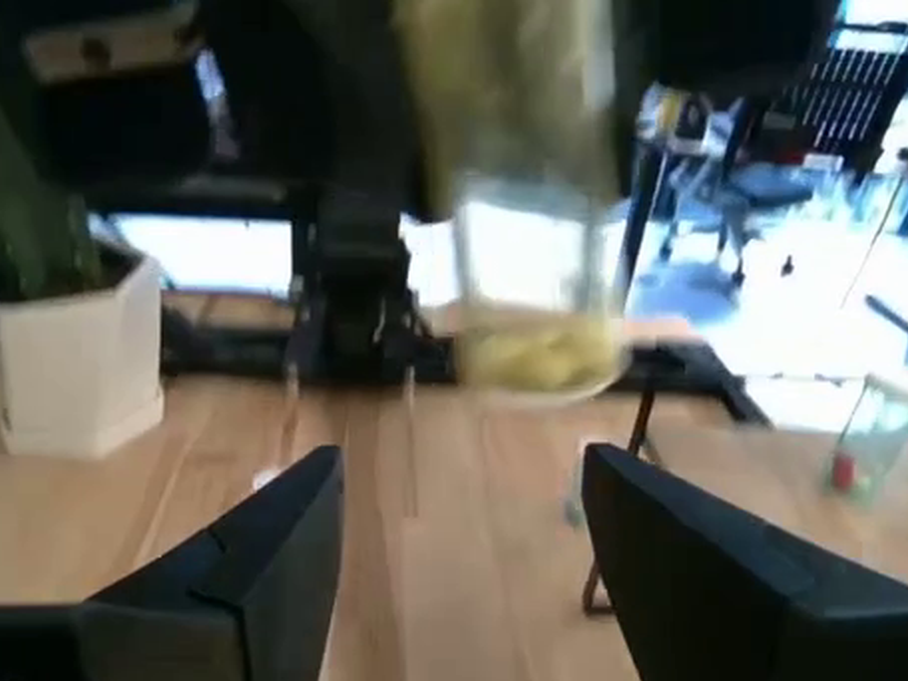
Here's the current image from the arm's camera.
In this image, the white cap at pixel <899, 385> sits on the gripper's right.
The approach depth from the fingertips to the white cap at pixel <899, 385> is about 160 mm.
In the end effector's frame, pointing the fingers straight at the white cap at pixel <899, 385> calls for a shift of 199 mm right and 52 mm down.
